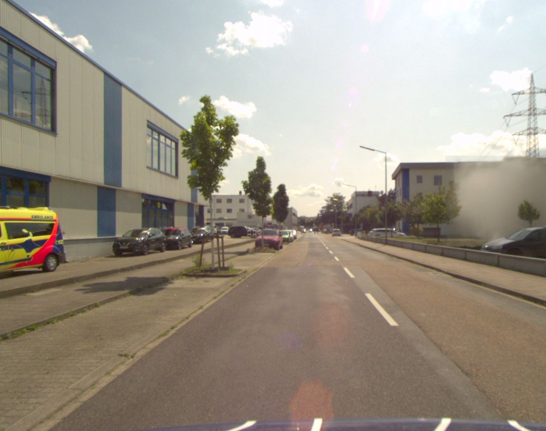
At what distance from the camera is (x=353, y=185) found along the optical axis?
202 feet

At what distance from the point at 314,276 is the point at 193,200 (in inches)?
1059

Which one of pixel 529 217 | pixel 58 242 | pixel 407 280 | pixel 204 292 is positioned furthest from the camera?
pixel 529 217

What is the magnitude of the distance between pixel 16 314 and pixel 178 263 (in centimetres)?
996

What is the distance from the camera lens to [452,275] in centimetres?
1229

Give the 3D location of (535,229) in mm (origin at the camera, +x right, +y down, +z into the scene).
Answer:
(44649, 2209, 58798)

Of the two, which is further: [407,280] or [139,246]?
[139,246]

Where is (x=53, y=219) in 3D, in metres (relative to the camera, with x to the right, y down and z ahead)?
(-8.28, 0.18, 15.85)

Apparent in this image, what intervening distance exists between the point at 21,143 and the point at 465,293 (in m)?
17.7

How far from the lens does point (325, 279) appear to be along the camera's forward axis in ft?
39.0

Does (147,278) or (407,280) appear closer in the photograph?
(407,280)

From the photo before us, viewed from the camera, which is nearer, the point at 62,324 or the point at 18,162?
the point at 62,324

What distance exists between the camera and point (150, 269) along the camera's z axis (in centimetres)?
1523

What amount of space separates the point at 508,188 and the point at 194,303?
66256 mm

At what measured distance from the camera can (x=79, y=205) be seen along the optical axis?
21.3 meters

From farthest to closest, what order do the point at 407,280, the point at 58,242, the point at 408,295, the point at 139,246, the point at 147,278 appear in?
the point at 139,246, the point at 58,242, the point at 147,278, the point at 407,280, the point at 408,295

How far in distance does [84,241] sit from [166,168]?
38.9ft

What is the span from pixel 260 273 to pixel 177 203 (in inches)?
866

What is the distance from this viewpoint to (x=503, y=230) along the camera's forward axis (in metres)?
60.0

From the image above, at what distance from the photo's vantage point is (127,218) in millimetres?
26037

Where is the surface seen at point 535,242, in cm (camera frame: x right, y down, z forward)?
(1064, 108, 1401)

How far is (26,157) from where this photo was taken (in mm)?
17263

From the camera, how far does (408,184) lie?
63.4 m
